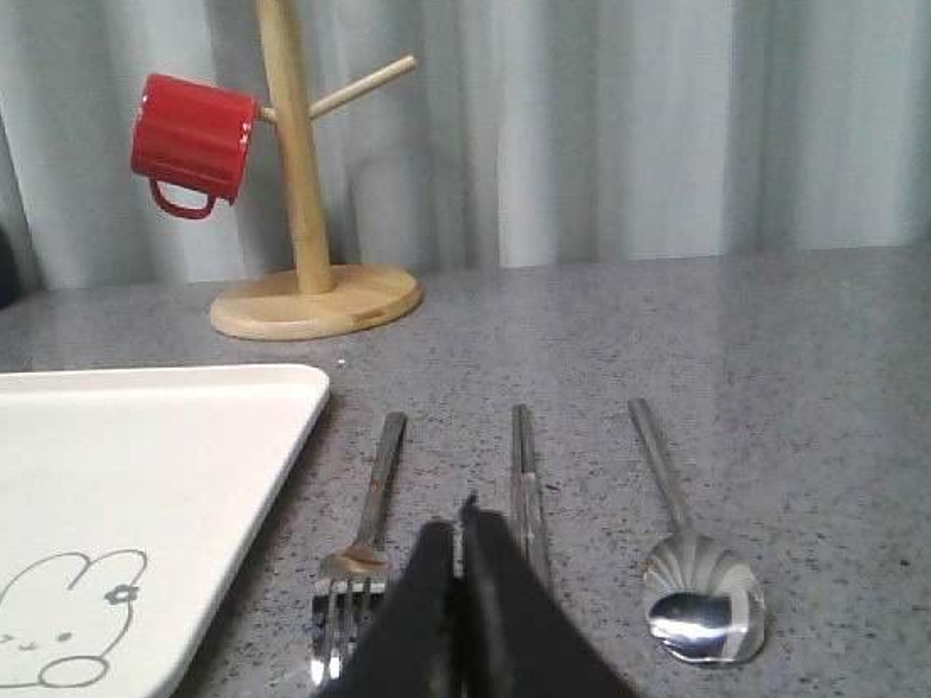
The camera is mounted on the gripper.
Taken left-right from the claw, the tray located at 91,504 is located 15.4 cm to the left.
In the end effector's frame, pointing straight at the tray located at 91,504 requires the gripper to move down.
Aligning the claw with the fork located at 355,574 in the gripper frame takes 3.4 cm to the left and 8.8 cm down.
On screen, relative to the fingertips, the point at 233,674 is lower.
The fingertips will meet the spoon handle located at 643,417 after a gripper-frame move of 8.7 cm to the right, 9.5 cm down and 25.8 cm forward.
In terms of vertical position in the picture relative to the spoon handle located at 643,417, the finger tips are further down.
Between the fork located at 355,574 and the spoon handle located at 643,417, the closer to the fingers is the fork.
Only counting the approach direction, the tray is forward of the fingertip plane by 20.7 cm.
